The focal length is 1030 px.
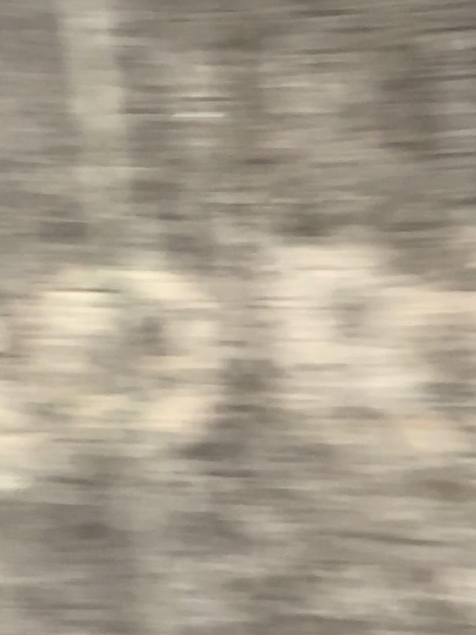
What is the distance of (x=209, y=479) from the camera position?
196 centimetres

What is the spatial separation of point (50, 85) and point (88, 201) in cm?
23

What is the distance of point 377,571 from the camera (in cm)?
196

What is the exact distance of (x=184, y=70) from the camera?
203cm

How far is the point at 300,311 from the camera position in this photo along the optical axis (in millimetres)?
2001

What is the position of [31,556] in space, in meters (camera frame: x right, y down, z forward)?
(-0.40, 0.46, 1.94)

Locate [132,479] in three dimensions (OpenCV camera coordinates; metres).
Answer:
(-0.20, 0.31, 1.95)

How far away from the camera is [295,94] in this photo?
6.68ft

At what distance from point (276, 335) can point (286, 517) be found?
35 cm

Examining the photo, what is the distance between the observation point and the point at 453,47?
2056mm

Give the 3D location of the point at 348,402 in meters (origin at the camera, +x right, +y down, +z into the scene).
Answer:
(0.21, 0.16, 1.99)

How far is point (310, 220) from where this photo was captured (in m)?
2.02

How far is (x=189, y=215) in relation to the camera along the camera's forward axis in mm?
2005

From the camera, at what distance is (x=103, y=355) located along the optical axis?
77.7 inches
